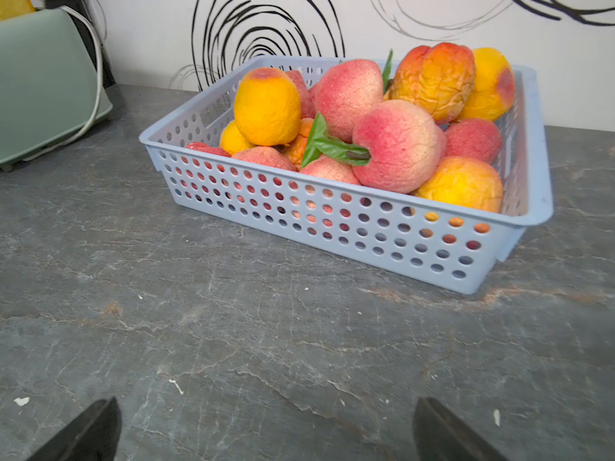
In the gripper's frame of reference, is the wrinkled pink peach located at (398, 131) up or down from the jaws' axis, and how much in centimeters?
up 5.4 centimetres
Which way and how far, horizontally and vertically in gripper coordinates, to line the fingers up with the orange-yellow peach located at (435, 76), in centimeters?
right 14.4 centimetres; up 8.7 centimetres
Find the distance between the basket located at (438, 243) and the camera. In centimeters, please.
~22.0 centimetres
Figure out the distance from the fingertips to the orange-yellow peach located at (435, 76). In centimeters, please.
~28.8 centimetres
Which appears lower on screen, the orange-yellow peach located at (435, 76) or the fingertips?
the fingertips
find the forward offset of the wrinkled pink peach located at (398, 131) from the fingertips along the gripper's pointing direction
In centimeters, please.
~16.7 centimetres
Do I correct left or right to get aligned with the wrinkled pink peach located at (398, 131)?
right
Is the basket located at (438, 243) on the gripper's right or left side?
right
